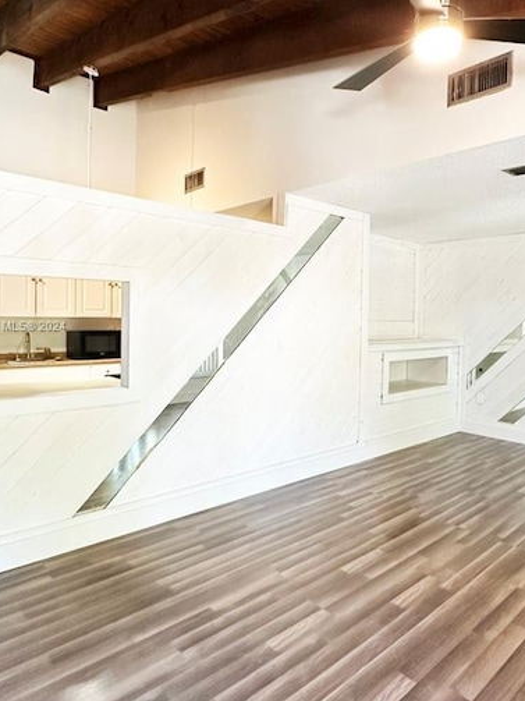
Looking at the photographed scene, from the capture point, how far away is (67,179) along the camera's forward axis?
5406 mm

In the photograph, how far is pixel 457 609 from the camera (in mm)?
2445

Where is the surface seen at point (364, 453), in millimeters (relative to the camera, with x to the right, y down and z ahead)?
(1091, 1059, 4983)

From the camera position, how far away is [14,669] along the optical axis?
2.27 m

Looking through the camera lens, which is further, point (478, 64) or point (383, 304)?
point (383, 304)

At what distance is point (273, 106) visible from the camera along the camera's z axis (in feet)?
13.6

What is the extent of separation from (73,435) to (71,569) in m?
0.78

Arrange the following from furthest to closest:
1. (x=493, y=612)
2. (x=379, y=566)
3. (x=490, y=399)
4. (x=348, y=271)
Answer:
1. (x=490, y=399)
2. (x=348, y=271)
3. (x=379, y=566)
4. (x=493, y=612)

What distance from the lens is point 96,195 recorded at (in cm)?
321

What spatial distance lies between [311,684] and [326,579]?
0.79 meters

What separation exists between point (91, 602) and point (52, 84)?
468 cm

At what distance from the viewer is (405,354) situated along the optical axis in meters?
5.30

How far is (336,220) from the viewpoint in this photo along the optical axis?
452cm

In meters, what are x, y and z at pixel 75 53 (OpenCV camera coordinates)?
(-1.58, -2.60, 4.35)

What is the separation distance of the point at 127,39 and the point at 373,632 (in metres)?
4.24

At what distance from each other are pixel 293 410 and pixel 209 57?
3.13m

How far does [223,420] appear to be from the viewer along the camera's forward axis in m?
3.94

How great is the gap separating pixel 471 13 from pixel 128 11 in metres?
2.53

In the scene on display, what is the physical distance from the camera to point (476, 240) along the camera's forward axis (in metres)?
5.82

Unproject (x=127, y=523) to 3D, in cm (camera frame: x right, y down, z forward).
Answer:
(-89, 117, 354)

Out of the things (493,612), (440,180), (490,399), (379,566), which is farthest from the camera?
(490,399)

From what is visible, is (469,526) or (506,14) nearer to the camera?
(506,14)
